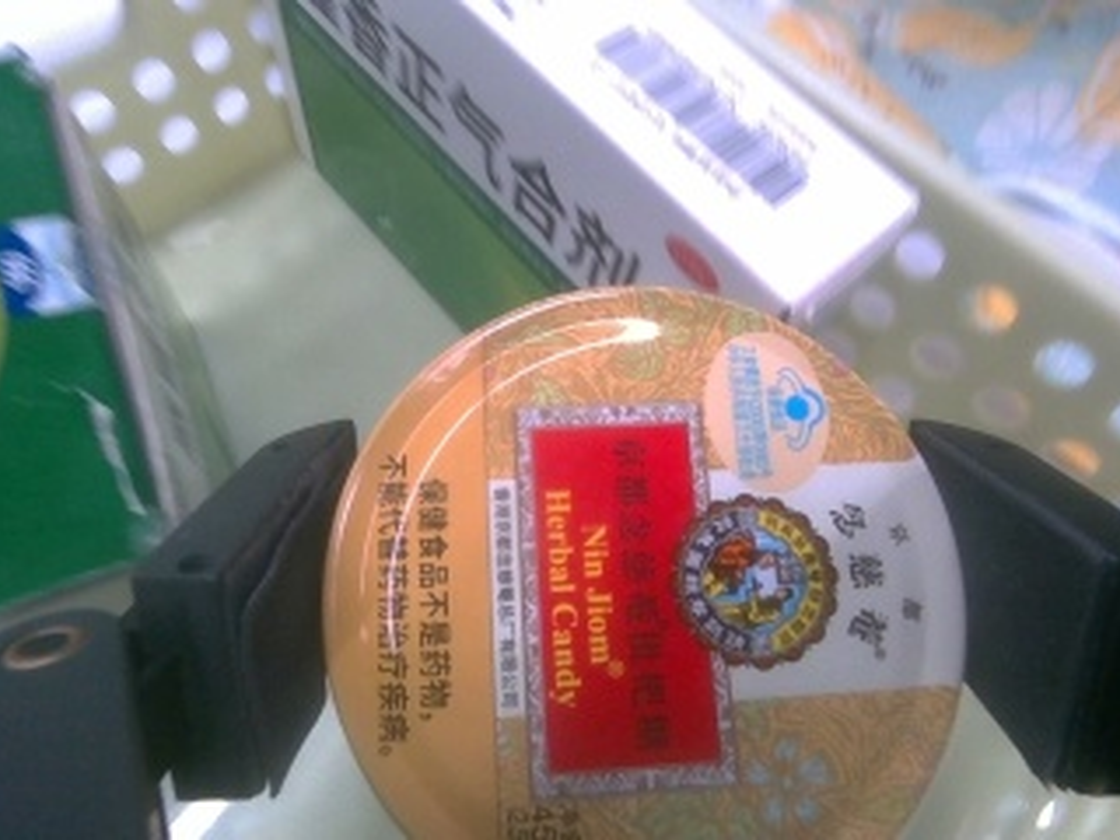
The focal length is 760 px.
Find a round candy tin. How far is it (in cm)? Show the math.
Position in the image: (645, 596)
Endpoints: (334, 561), (957, 561)
Size in the image = 957 - 334 = 623 px
Physical size ≈ 5.9 cm
Depth = focal length · physical size / size in the image = 760 · 5.9 / 623 = 7.2 cm
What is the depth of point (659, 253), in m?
0.109
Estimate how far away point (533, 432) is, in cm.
7.3
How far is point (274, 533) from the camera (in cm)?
7.1
